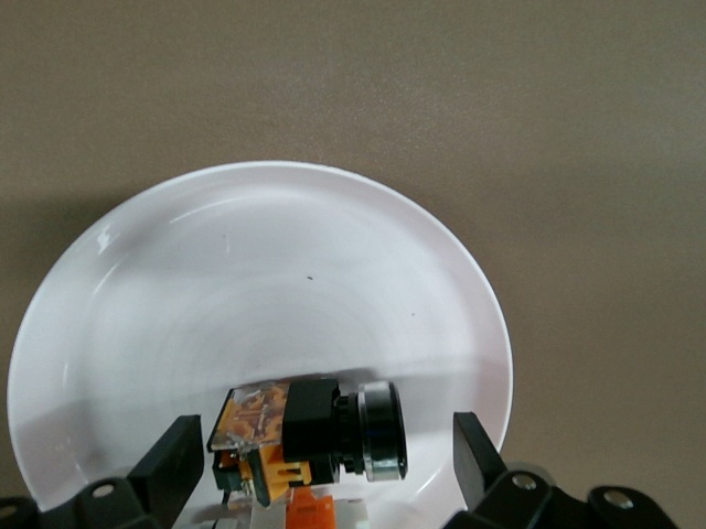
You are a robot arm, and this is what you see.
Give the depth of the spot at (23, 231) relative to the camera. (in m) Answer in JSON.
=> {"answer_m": 0.153}
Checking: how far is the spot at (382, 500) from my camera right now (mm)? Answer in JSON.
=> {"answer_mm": 194}
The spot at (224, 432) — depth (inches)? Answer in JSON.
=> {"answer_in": 5.7}
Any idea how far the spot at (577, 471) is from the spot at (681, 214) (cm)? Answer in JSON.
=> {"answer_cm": 13.3}
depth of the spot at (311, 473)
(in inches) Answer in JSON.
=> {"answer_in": 5.6}
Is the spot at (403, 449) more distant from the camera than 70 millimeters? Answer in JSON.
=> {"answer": true}
